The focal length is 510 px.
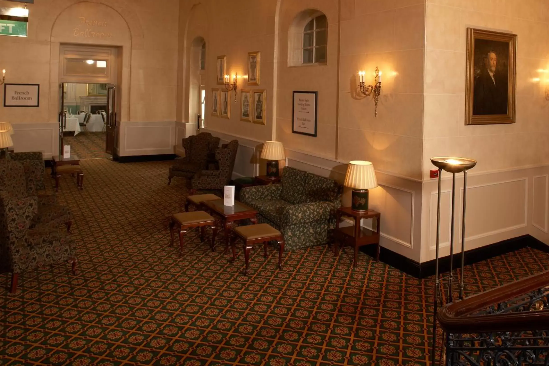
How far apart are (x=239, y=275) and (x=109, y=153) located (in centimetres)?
1047

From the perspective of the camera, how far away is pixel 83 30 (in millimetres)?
13468

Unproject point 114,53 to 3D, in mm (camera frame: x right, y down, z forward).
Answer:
(-4525, -3666, 14514)

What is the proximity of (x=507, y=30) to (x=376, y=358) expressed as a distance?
4.82m

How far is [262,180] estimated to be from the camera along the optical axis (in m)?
8.90

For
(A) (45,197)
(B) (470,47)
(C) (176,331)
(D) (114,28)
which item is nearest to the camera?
(C) (176,331)

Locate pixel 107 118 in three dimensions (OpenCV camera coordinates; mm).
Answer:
(-4933, -1916, 15121)

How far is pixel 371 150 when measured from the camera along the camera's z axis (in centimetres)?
675

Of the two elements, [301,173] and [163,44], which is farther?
[163,44]

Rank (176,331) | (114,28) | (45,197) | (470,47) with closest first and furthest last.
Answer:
(176,331)
(470,47)
(45,197)
(114,28)

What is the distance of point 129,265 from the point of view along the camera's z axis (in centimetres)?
634

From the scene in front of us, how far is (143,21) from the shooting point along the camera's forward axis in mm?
14085

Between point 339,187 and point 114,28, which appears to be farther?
point 114,28

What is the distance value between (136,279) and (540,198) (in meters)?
5.76

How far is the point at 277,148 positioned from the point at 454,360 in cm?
622

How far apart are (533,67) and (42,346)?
6914 mm

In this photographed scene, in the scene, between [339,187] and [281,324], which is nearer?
[281,324]

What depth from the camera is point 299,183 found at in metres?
7.76

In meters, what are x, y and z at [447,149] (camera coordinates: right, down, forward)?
(2.14, -0.41, 6.17)

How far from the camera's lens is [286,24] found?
8.73 metres

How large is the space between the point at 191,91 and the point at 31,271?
8.74 meters

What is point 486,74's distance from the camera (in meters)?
6.41

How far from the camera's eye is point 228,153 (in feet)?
32.6
